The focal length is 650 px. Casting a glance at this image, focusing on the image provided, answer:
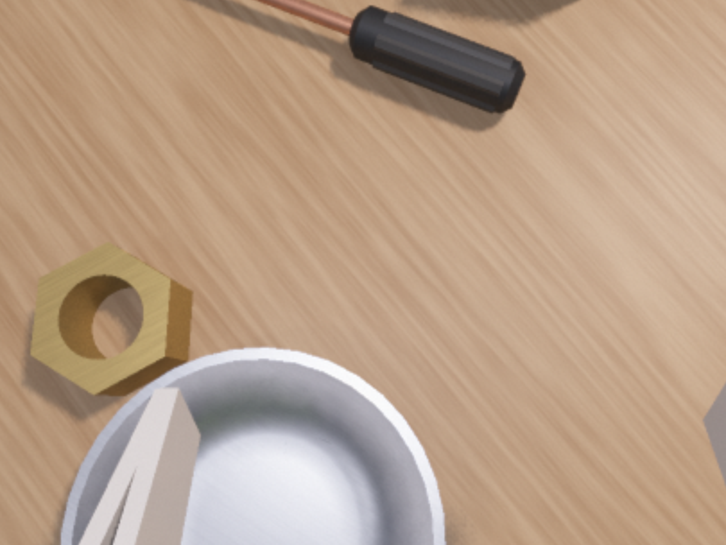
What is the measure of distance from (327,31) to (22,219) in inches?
4.69

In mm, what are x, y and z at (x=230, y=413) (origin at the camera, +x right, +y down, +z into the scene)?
(-40, 42, 196)

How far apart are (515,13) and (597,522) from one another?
169mm

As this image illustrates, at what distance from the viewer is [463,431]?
0.20 metres

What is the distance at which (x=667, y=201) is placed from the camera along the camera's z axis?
8.15 inches

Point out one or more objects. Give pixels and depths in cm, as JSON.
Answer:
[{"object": "bowl", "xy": [285, 542], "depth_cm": 19.0}, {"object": "nut", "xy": [79, 305], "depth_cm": 20.2}, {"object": "screwdriver", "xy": [400, 45], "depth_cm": 20.5}]

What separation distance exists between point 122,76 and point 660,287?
0.631 ft

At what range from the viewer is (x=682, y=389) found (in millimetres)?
194

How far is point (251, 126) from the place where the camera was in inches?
8.76

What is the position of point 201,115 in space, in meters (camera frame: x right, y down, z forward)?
(-0.054, -0.053, 0.224)

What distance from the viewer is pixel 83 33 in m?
0.23

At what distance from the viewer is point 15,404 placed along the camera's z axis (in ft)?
0.68

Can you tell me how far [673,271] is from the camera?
0.20 metres

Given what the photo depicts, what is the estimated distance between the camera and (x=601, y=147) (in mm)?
212
